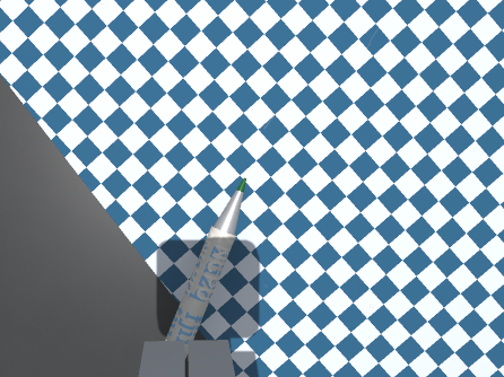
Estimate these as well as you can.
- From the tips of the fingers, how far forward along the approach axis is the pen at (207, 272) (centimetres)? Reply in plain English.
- The approach depth from the fingertips to the pen at (207, 272) is about 5.5 centimetres.
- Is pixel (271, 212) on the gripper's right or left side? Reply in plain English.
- To center on pixel (271, 212), the arm must translate right.
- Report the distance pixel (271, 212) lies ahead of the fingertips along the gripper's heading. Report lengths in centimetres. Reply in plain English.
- The forward offset of pixel (271, 212) from the gripper's fingertips along the gripper's pointing direction is 6.9 centimetres.
